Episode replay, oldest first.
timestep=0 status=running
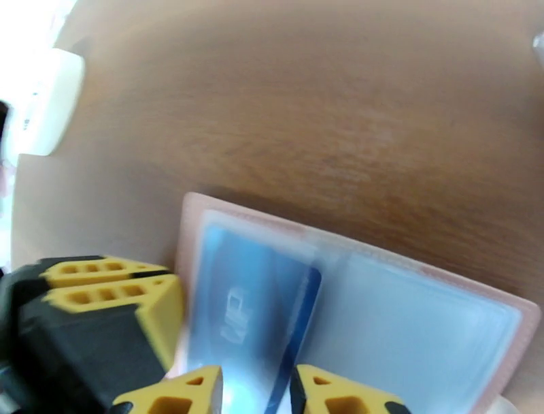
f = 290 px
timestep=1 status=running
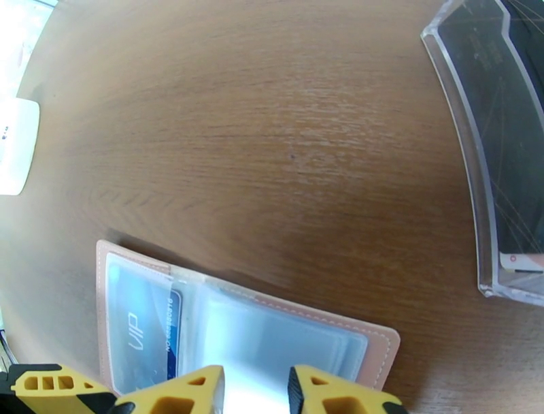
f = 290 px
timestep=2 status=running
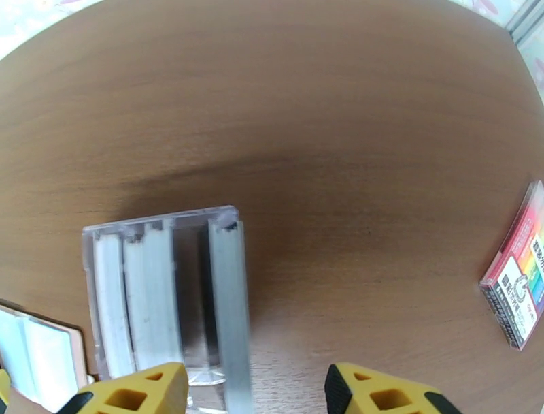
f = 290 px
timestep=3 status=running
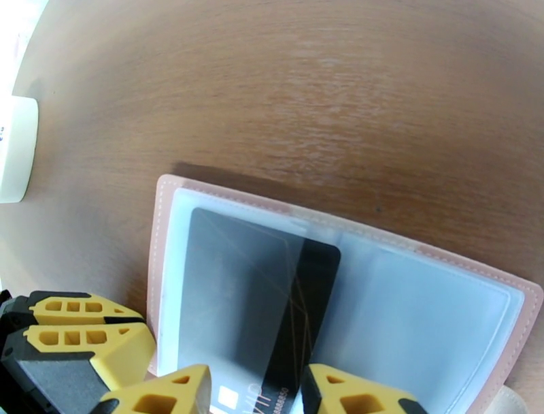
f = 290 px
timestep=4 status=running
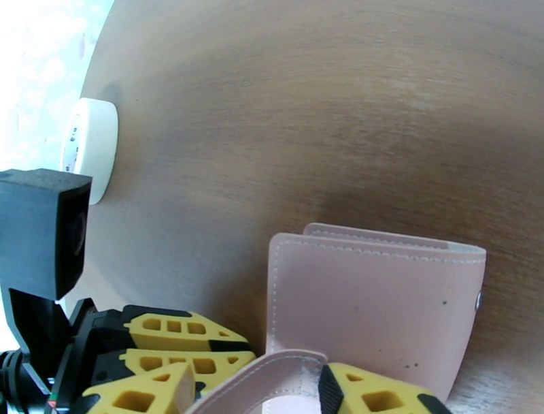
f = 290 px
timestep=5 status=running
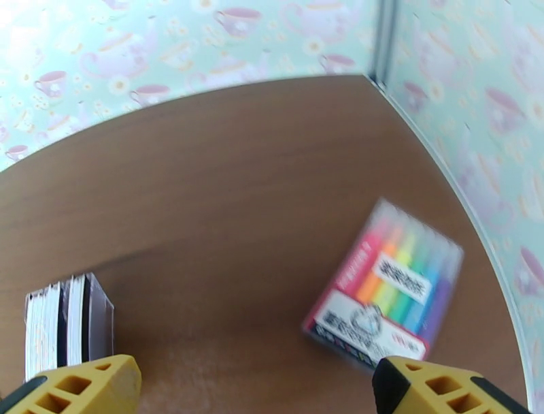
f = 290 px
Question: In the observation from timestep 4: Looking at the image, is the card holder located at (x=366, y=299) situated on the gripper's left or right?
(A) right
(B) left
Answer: (A) right

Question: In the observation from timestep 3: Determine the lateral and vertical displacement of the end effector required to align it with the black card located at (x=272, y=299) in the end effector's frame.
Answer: 0.0 cm to the left, then 1.5 cm up

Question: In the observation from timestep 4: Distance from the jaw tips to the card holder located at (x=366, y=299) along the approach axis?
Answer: 1.3 cm

